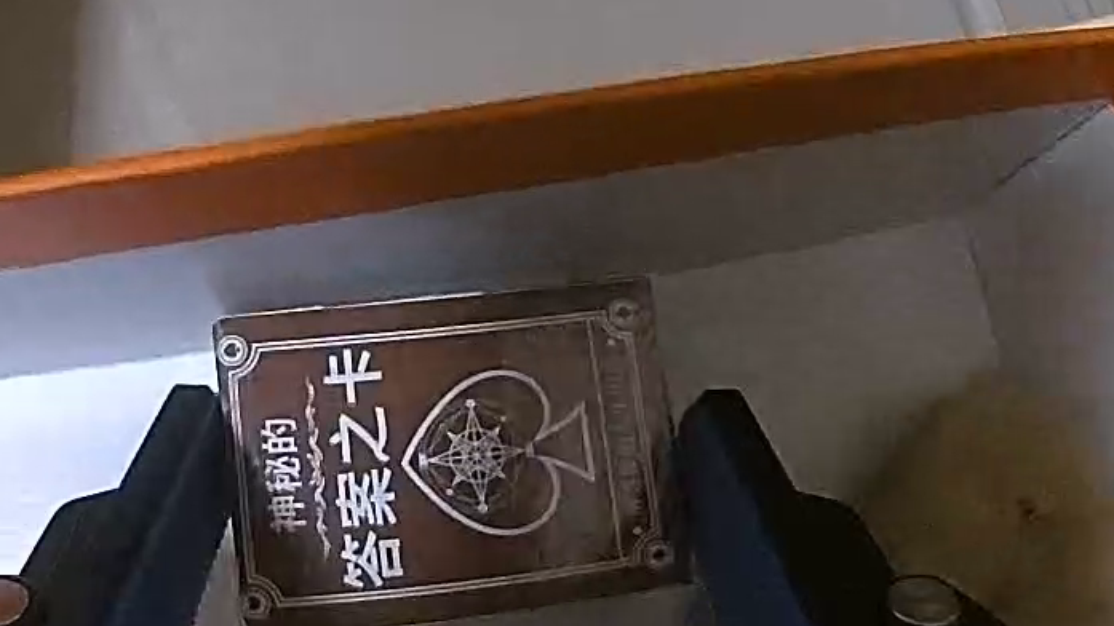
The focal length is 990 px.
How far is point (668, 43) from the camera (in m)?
0.799
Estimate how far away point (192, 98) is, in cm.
78.4
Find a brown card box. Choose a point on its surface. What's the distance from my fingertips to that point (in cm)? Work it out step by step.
Where the fingertips would meet: at (446, 424), depth ≈ 13.1 cm
Brown card box: at (440, 459), depth ≈ 11.6 cm
Forward = object depth - fingertip depth = 11.6 - 13.1 = -1.5 cm
Right of the fingertips ≈ -0.1 cm
Down from the fingertips ≈ 0.1 cm
Straight-line distance = √(forward² + right² + down²) = √((-1.5)² + (-0.1)² + 0.1²) = 1.5 cm
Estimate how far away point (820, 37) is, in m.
0.798
